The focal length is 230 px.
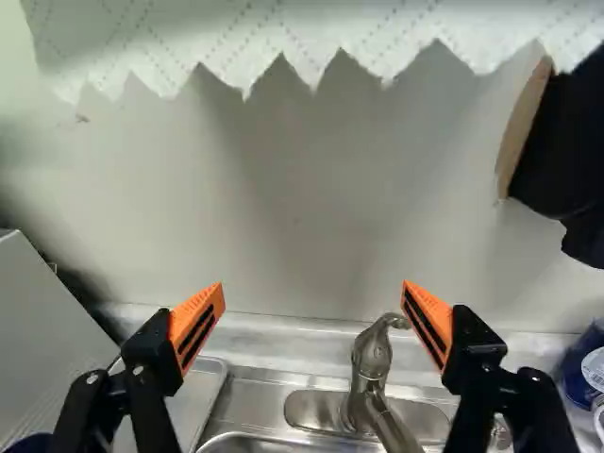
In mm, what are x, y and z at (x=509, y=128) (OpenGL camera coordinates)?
(198, 107, -220)

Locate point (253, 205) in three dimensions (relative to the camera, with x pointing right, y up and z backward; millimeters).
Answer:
(-77, 42, -307)

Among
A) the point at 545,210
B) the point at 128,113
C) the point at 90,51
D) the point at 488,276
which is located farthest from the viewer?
the point at 488,276

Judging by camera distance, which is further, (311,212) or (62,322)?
(62,322)

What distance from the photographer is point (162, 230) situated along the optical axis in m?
0.354

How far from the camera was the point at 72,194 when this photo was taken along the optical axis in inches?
13.39

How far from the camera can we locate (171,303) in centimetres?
45.7

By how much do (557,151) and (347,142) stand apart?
0.619 feet

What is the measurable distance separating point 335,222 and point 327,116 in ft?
0.418

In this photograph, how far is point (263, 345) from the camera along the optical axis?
0.440 meters

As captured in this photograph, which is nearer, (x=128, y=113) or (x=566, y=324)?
(x=128, y=113)

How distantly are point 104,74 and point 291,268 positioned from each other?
0.309 meters

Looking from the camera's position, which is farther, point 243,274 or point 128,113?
point 243,274

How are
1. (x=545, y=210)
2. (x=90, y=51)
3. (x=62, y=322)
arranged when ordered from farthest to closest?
(x=62, y=322)
(x=545, y=210)
(x=90, y=51)

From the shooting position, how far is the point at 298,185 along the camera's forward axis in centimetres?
28.3

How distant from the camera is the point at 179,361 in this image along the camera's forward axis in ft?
0.397

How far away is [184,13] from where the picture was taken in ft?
0.211

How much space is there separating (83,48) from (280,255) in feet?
0.966

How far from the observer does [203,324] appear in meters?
0.149

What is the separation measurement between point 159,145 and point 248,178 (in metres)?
0.115

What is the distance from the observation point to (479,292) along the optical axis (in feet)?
1.107

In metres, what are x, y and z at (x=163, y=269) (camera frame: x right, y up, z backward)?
(-0.262, -0.060, -0.404)

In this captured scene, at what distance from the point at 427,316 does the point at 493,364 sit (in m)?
0.040
